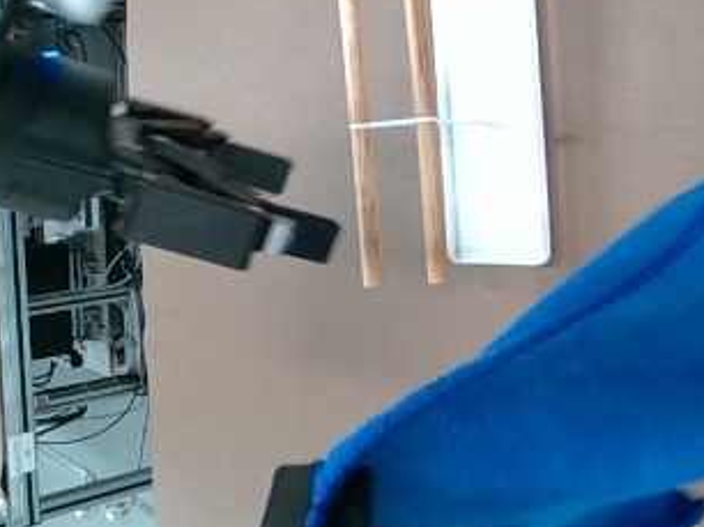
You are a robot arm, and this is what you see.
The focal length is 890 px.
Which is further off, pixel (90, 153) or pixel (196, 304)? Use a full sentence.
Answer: Of pixel (90, 153) and pixel (196, 304), the one with the larger depth is pixel (196, 304).
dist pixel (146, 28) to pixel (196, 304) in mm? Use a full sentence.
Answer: The distance of pixel (146, 28) from pixel (196, 304) is about 360 mm.
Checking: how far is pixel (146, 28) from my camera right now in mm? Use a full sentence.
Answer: Pixel (146, 28) has a depth from the camera of 1137 mm.
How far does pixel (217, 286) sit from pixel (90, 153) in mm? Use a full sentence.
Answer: The direct distance between pixel (90, 153) and pixel (217, 286) works out to 673 mm.
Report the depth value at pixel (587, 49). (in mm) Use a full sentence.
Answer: The distance between the lens and pixel (587, 49) is 631 mm.
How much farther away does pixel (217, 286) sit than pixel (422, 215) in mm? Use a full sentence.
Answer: Compared with pixel (422, 215), pixel (217, 286) is farther from the lens by 283 mm.
